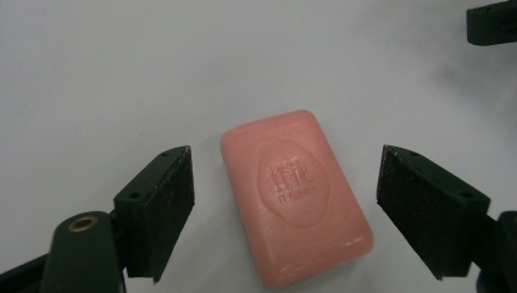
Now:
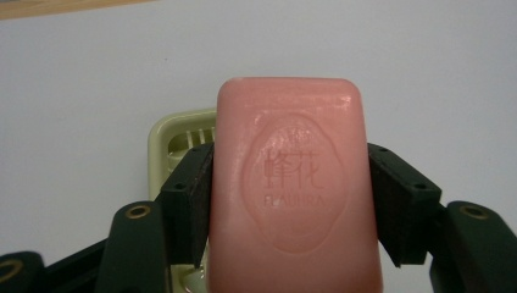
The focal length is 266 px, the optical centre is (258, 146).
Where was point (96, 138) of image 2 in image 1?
out of view
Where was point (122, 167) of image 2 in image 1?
out of view
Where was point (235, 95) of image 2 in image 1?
moved
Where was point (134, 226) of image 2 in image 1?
on the gripper
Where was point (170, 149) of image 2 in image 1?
out of view
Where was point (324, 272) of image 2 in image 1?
moved
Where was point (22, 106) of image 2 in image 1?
out of view
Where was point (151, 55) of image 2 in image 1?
out of view
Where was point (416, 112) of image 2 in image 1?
[49, 111]
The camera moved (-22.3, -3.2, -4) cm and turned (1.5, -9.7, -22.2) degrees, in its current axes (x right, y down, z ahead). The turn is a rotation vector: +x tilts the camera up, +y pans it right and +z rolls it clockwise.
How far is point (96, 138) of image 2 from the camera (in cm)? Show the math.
Same point in image 1: out of view, so can't triangulate
Depth ≈ 20.2 cm
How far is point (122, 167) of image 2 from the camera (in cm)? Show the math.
Same point in image 1: out of view, so can't triangulate
Depth ≈ 19.2 cm
